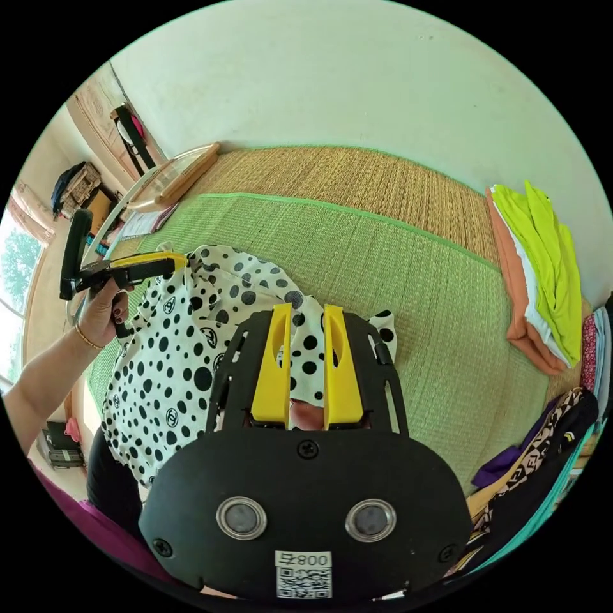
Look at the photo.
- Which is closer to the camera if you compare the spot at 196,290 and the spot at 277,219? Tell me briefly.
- The spot at 196,290 is closest.
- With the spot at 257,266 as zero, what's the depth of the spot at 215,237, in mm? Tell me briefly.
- About 49 mm further away.
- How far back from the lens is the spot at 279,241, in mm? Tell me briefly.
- Close to 289 mm.
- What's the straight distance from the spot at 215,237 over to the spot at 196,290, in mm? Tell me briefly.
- Looks like 134 mm.
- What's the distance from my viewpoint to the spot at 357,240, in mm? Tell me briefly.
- Maybe 270 mm.
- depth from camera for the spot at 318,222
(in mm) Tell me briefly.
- I'd say 291 mm.
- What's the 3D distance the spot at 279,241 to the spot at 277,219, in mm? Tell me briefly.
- Roughly 59 mm.
